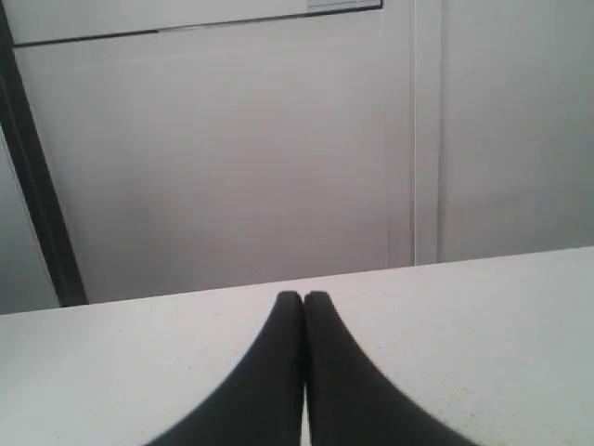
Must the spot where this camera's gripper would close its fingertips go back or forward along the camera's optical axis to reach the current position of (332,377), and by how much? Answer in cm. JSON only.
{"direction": "back", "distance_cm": 4.3}

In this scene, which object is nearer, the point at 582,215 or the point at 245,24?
the point at 245,24

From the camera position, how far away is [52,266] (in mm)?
953

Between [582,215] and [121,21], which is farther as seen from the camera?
[582,215]

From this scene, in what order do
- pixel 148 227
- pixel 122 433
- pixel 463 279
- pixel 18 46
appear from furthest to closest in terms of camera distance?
pixel 148 227 → pixel 18 46 → pixel 463 279 → pixel 122 433

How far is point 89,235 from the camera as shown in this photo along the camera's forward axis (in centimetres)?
102.9

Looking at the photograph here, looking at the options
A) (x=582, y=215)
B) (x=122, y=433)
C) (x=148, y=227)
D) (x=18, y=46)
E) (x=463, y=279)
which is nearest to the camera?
(x=122, y=433)

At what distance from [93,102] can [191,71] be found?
8.31 inches

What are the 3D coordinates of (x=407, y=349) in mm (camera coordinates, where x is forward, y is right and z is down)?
(508, 124, 163)

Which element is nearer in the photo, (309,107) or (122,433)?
(122,433)

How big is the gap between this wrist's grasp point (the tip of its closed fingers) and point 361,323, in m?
0.464

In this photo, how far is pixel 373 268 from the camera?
114.9 cm

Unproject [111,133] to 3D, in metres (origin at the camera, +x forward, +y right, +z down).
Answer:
(0.963, -0.385, -0.145)

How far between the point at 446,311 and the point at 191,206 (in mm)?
639

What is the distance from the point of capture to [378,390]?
0.073m

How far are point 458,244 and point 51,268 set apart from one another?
93.0 centimetres

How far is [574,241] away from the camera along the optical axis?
3.770 ft

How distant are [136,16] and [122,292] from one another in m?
0.611

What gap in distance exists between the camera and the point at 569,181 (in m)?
1.093

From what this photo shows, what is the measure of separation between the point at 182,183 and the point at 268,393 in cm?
97.3

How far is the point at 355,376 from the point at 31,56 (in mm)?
1035

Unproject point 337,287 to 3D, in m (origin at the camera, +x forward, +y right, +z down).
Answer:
(0.648, 0.059, 0.121)

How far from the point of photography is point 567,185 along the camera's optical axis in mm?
1095

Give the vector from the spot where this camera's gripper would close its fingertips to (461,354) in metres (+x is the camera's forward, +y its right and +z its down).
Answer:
(0.371, 0.175, 0.130)

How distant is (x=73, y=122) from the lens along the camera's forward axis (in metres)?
0.950

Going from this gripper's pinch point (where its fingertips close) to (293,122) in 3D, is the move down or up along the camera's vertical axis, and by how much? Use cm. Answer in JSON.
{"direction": "up", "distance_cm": 20.7}

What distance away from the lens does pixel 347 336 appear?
3.55 inches
